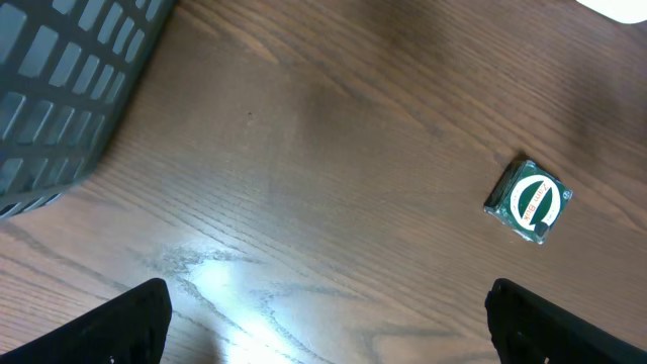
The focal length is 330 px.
Prompt: What's the range from the camera to the spot at pixel (536, 43)?
Response: 348 mm.

Prompt: ok so the spot at pixel (500, 297) and the spot at pixel (592, 328), which one is further away from the camera in this shot
Response: The spot at pixel (500, 297).

Prompt: Give me the depth of the spot at pixel (65, 138).
Response: 217 mm.

Prompt: how far past the spot at pixel (58, 177) is the spot at pixel (32, 336), depth-wise
Response: 60 mm.

